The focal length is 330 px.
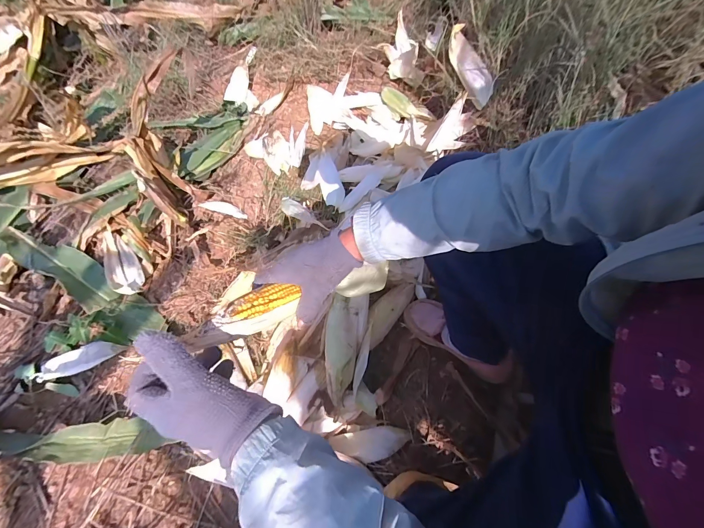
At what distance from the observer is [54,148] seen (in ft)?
2.751

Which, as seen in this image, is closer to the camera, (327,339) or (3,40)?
(327,339)

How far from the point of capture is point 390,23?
49.28 inches

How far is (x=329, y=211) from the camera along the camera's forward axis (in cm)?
82.7

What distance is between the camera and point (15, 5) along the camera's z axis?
4.808 ft

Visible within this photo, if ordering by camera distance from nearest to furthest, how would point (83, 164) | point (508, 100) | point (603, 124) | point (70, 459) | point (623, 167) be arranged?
point (623, 167)
point (603, 124)
point (70, 459)
point (508, 100)
point (83, 164)

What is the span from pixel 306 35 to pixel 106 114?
0.709 m

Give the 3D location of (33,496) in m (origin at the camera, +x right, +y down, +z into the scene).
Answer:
(-0.640, 0.468, 0.656)

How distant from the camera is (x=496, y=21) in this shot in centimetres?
80.6

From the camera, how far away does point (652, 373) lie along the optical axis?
0.218m

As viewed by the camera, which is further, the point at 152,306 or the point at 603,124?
the point at 152,306

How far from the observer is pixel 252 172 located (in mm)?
1003

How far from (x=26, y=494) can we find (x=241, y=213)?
2.445 ft

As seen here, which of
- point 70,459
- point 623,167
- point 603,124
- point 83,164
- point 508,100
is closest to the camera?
point 623,167

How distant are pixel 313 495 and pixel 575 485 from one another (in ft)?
0.851

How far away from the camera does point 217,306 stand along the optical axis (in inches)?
29.38

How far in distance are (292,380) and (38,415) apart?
22.84 inches

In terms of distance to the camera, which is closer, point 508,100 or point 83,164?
point 508,100

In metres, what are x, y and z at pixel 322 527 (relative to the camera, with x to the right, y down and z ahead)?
(-0.019, 0.170, 0.210)

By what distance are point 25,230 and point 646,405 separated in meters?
1.374

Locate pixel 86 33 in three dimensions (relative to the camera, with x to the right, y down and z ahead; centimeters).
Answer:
(-103.7, -89.7, 127.2)

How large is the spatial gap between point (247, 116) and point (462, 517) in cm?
119.6

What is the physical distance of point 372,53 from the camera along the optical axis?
1146 millimetres
